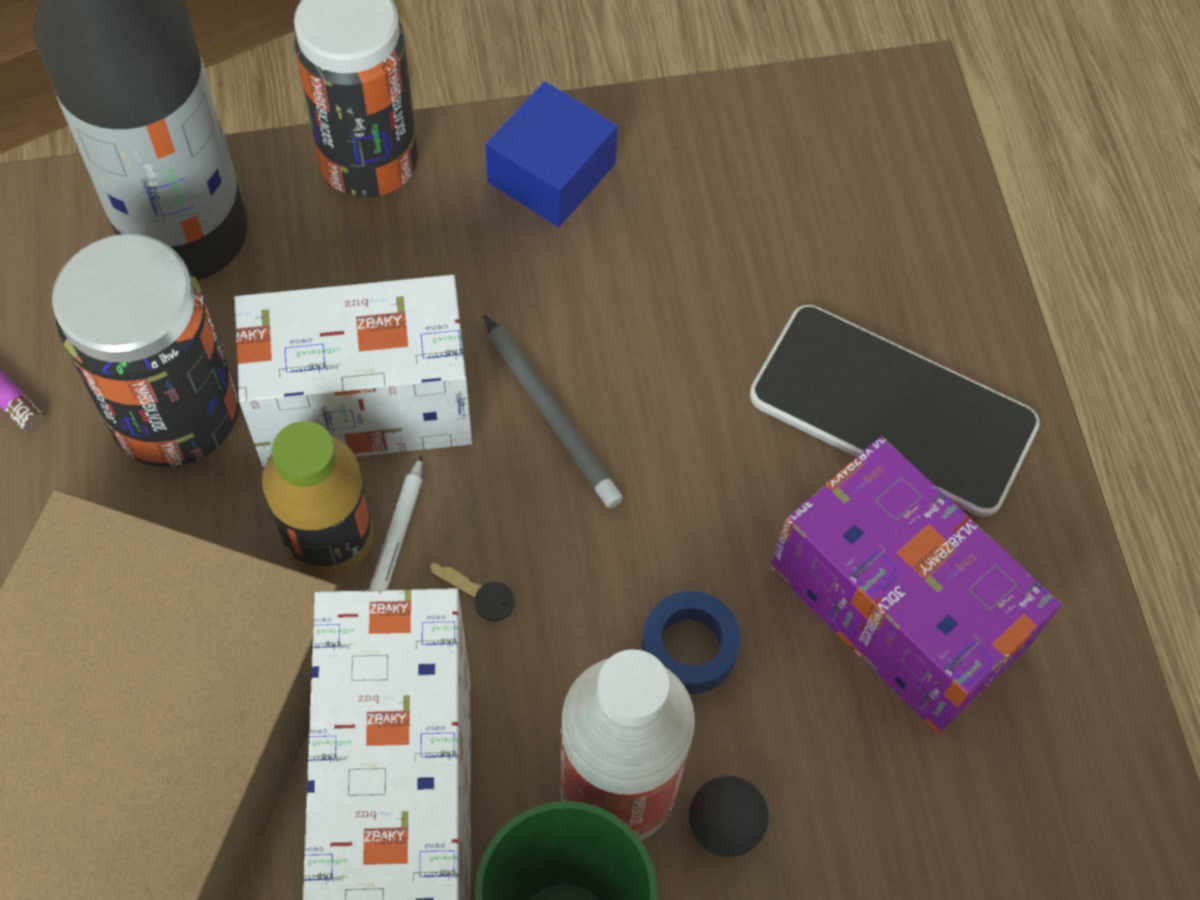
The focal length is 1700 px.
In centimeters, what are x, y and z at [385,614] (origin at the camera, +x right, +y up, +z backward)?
(-9.7, -7.4, -76.7)

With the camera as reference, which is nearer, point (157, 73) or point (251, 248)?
point (157, 73)

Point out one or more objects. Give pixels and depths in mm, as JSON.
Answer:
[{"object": "ball", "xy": [728, 816], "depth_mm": 831}, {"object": "bottle", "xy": [626, 739], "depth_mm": 736}]

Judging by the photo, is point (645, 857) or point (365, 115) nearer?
point (645, 857)

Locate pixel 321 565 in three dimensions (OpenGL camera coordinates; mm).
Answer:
(-148, -61, -905)

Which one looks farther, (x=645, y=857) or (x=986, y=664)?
(x=986, y=664)

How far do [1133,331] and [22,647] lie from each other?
5.166 feet

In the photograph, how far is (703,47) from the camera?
7.351 ft

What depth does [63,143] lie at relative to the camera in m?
2.148

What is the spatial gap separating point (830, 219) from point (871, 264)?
3.9 centimetres

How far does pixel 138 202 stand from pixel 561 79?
1351 millimetres

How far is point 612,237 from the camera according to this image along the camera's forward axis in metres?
1.019

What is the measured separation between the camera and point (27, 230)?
1.010m

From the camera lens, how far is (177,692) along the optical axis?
81.7 centimetres

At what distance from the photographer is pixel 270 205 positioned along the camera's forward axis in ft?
3.353

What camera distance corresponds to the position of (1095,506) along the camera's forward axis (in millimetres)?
951

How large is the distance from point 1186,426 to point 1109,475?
12.0 centimetres

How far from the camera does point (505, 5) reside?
7.420ft
